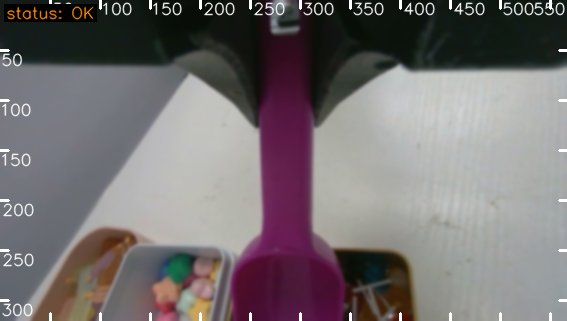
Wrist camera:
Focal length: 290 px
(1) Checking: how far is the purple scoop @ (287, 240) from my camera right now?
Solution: 131 mm
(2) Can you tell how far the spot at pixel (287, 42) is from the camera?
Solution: 107 mm
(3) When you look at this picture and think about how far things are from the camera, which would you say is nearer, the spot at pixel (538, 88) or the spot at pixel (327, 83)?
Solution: the spot at pixel (327, 83)
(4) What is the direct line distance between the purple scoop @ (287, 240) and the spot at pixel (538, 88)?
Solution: 263 mm
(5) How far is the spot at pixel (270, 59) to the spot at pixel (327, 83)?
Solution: 31 mm
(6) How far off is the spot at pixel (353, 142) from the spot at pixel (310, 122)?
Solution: 177 mm
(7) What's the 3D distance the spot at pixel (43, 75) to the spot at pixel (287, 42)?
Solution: 437 mm
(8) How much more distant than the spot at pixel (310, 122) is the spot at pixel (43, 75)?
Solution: 270 mm
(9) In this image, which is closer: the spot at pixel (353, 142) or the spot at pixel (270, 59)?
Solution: the spot at pixel (270, 59)
